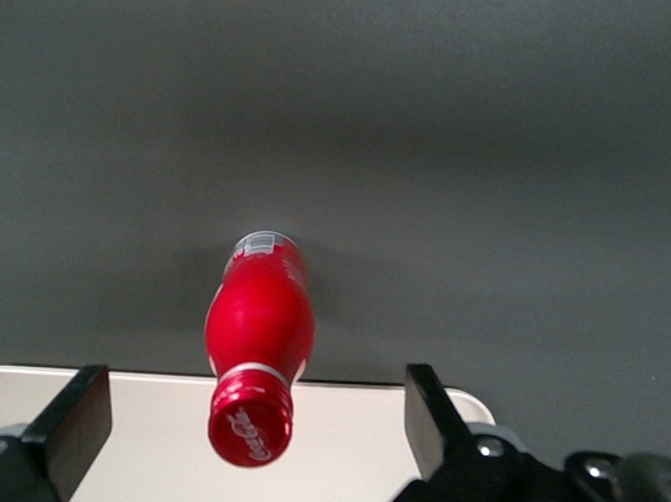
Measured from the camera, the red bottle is 20 cm away.
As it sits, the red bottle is 18 cm tall.
